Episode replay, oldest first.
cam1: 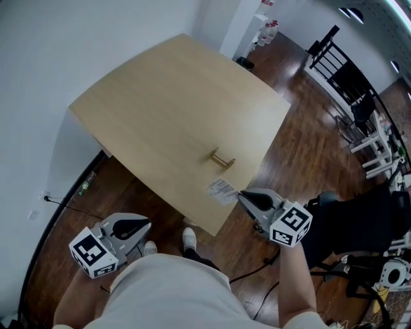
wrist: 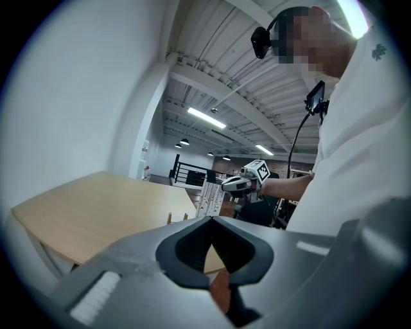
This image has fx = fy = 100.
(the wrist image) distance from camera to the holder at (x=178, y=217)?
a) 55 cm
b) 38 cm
a
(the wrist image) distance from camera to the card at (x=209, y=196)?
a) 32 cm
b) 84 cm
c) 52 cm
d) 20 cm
a
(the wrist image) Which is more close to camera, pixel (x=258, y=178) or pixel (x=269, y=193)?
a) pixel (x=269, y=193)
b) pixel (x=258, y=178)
b
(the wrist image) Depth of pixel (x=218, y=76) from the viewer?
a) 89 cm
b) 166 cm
b
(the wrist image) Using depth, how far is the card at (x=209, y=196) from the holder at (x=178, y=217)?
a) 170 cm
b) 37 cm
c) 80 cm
b
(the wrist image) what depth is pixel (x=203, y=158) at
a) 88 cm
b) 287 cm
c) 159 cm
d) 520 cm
d
